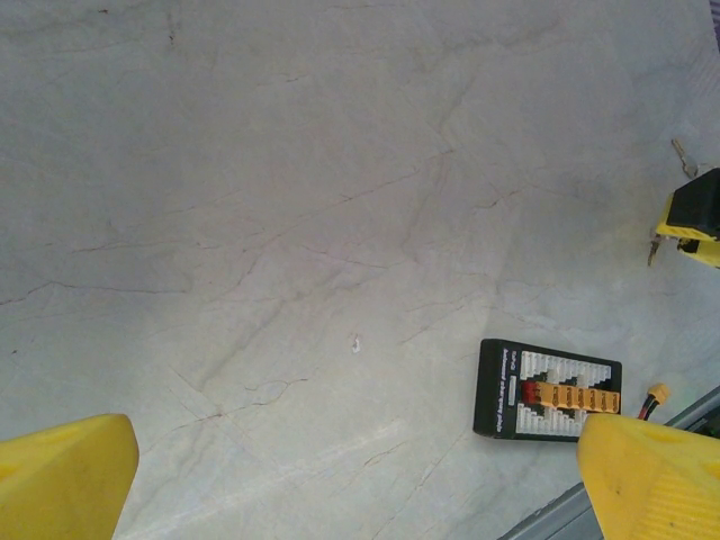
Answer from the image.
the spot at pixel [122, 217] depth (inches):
8.6
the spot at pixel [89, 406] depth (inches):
8.1
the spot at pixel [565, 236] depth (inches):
14.8
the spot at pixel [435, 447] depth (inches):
11.6
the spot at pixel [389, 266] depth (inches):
11.4
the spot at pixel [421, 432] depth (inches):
11.4
